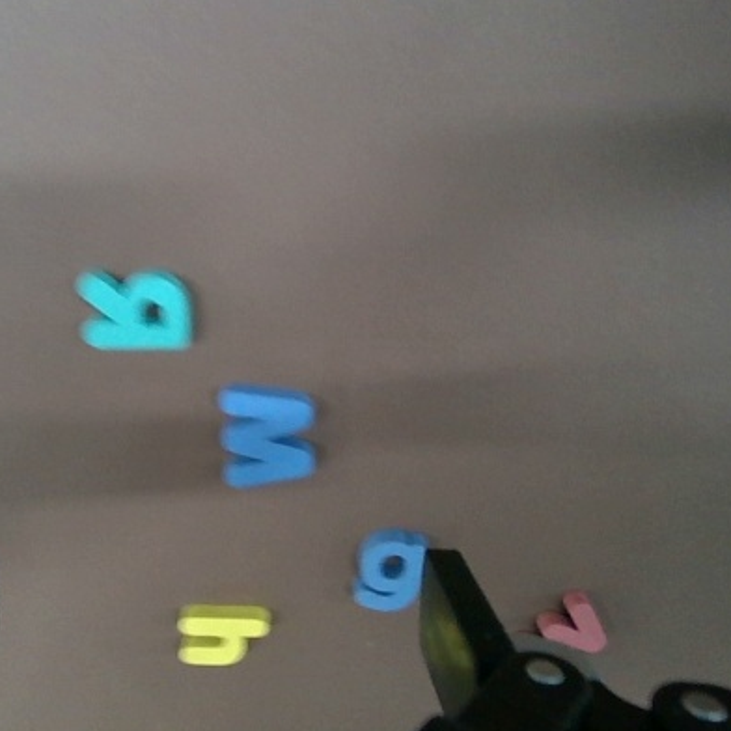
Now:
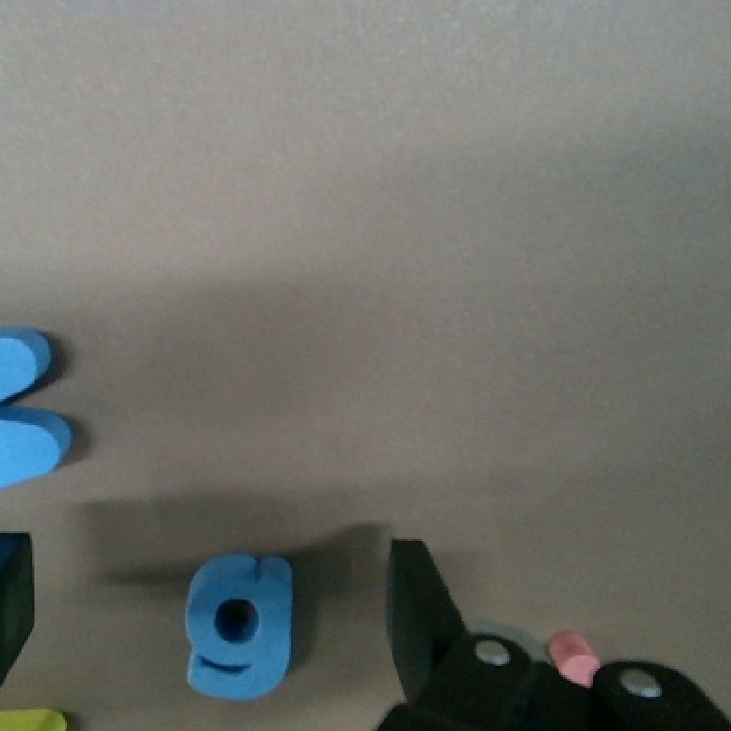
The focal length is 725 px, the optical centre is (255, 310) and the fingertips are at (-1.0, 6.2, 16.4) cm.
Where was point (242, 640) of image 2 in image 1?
[393, 577]
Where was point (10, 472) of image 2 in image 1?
[280, 473]
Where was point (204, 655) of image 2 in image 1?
[368, 584]
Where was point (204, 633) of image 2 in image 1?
[370, 571]
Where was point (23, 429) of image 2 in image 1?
[293, 451]
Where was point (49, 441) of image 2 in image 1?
[306, 458]
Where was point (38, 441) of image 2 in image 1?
[300, 457]
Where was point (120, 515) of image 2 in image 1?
[334, 501]
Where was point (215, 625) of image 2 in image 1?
[377, 568]
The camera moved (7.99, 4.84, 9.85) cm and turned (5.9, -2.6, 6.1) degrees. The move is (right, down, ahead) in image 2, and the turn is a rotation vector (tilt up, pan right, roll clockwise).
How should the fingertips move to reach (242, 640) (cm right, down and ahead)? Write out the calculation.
In image 1: (393, 577)
Lens distortion: small
With the camera's turn undone = (393, 577) rotated by (-5.9, 2.6, -6.1) degrees = (468, 650)
Shift in x = 468 - 242 = 226 px
Pixels from centre = 468 - 255 = 213 px
Depth = (focal length * move right - pixels from centre * move ahead) / shift = (725 * 7.99 - 213 * 9.85) / 226 = (5792.75 - 2098.05) / 226 = 3694.7 / 226 = 16.3 cm
Right of the camera = (x - centre x) * depth / focal length = (242 - 255) * 16.3 / 725 = -0.3 cm
Down from the camera = (y - centre y) * depth / focal length = (640 - 310) * 16.3 / 725 = 7.4 cm
From the fingertips = (right, down, depth) - fingertips = (-0.3, 7.4, 16.3) - (-1.0, 6.2, 16.4) = (0.7, 1.2, -0.1) cm
Between the fingers? maybe
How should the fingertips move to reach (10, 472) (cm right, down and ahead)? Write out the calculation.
In image 1: (280, 473)
Lens distortion: small
With the camera's turn undone = (280, 473) rotated by (-5.9, 2.6, -6.1) degrees = (336, 549)
Shift in x = 336 - 10 = 326 px
Pixels from centre = 336 - 255 = 81 px
Depth = (focal length * move right - pixels from centre * move ahead) / shift = (725 * 7.99 - 81 * 9.85) / 326 = (5792.75 - 797.85) / 326 = 4994.9 / 326 = 15.3 cm
Right of the camera = (x - centre x) * depth / focal length = (10 - 255) * 15.3 / 725 = -5.2 cm
Down from the camera = (y - centre y) * depth / focal length = (472 - 310) * 15.3 / 725 = 3.4 cm
From the fingertips = (right, down, depth) - fingertips = (-5.2, 3.4, 15.3) - (-1.0, 6.2, 16.4) = (-4.2, -2.8, -1.1) cm
Between the fingers? no
